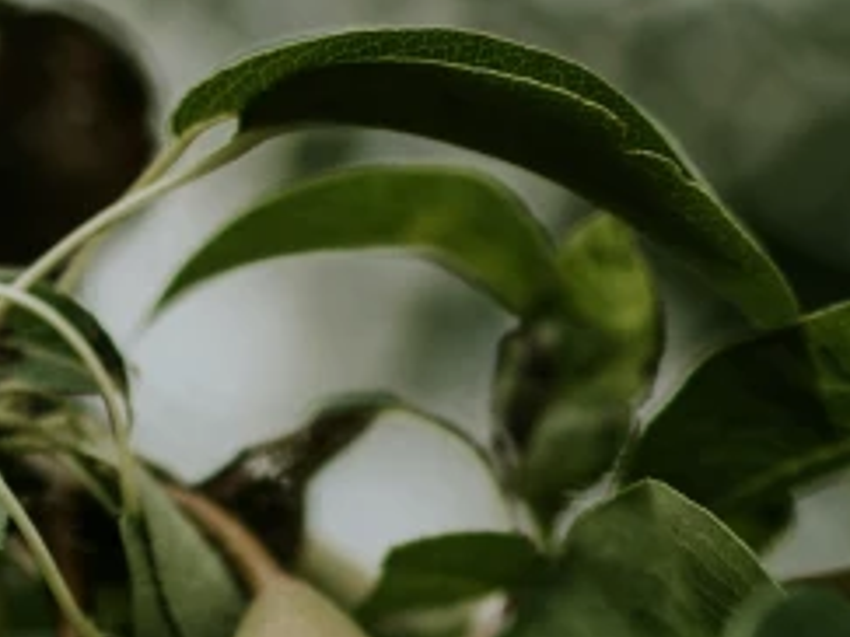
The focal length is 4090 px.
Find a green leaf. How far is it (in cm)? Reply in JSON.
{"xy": [505, 127], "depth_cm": 42.6}
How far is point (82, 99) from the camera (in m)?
0.608
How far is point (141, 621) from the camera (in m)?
0.448
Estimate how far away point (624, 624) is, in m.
0.419
